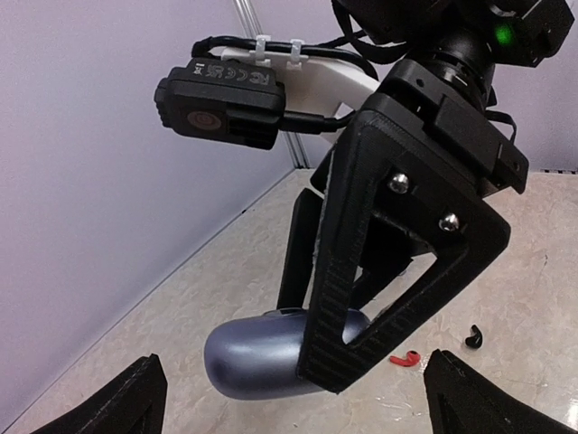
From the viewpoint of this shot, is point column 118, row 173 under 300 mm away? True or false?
false
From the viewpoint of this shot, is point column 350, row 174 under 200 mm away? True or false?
true
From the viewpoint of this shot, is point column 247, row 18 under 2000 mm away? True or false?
true
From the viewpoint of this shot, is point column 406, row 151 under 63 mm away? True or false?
false
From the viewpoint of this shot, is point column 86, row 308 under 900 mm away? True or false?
true
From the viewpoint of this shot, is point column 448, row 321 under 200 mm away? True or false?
false
